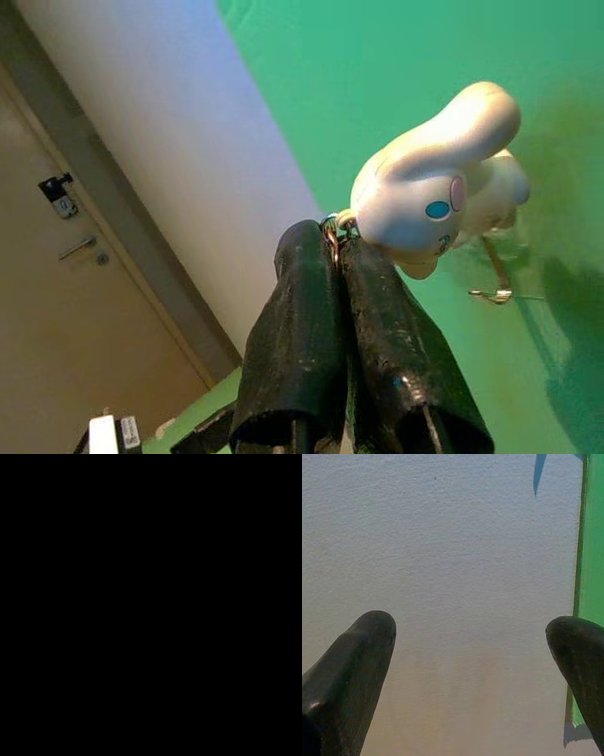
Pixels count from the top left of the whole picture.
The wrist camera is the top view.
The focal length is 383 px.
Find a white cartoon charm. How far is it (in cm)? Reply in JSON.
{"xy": [436, 187], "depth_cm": 8.6}
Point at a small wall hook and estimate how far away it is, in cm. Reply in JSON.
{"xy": [501, 296], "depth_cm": 12.7}
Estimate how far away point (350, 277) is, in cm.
7.6
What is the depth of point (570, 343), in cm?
11.6
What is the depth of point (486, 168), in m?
0.09
